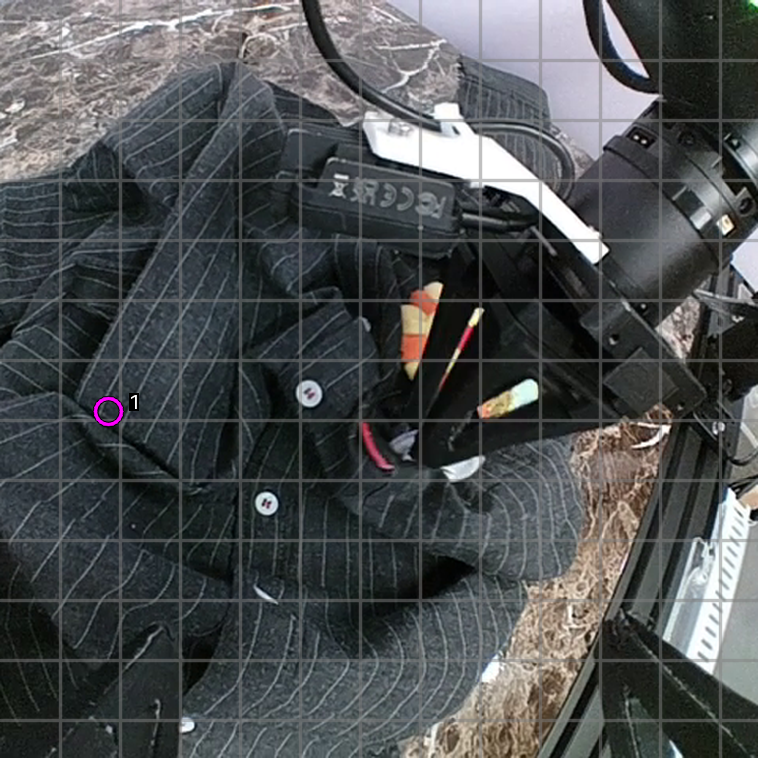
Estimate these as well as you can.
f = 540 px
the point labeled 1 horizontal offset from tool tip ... 0.106m left
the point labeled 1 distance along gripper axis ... 0.113m
